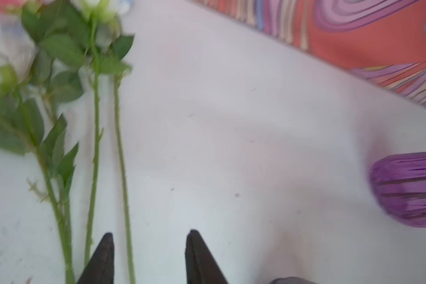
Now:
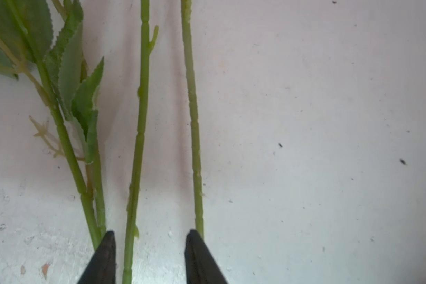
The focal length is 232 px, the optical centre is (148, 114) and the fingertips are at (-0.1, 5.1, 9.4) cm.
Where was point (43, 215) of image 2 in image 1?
[30, 242]
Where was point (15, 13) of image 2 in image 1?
[27, 121]
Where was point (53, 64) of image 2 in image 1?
[45, 148]
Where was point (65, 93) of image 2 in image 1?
[54, 162]
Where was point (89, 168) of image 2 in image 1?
[65, 206]
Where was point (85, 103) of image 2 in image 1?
[65, 166]
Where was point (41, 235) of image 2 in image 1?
[27, 257]
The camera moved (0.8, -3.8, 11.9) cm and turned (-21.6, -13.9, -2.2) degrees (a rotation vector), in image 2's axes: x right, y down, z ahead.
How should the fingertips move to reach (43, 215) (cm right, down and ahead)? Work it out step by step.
Same point in image 1: (30, 242)
Lens distortion: small
Corrected for the turn = (30, 242) rotated by (21.6, 13.9, 2.2) degrees = (101, 135)
Shift in y = 135 - 215 = -80 px
Pixels from centre = 135 - 114 = 21 px
Depth = (focal length * move down - pixels from centre * move ahead) / shift = (232 * (-3.8) - 21 * 11.9) / (-80) = (-881.6 - 249.9) / (-80) = -1131.5 / (-80) = 14.1 cm
Right of the camera ~ -6.4 cm
Down from the camera ~ 5.7 cm
Offset = (right, down, depth) - fingertips = (-6.4, 5.7, 14.1) - (-0.1, 5.1, 9.4) = (-6.3, 0.6, 4.7) cm
Would the fingertips close on that exact spot? no
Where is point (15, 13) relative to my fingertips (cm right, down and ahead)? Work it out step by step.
Same point in image 1: (27, 121)
Lens distortion: small
Corrected for the turn = (27, 121) rotated by (21.6, 13.9, 2.2) degrees = (89, 30)
Shift in x = 89 - 15 = 74 px
Pixels from centre = 89 - 148 = -59 px
Depth = (focal length * move right - pixels from centre * move ahead) / shift = (232 * 0.8 - (-59) * 11.9) / 74 = (185.6 - (-702.1)) / 74 = 887.7 / 74 = 12.0 cm
Right of the camera ~ -6.9 cm
Down from the camera ~ -4.9 cm
Offset = (right, down, depth) - fingertips = (-6.9, -4.9, 12.0) - (-0.1, 5.1, 9.4) = (-6.8, -10.0, 2.6) cm
Would the fingertips close on that exact spot? no
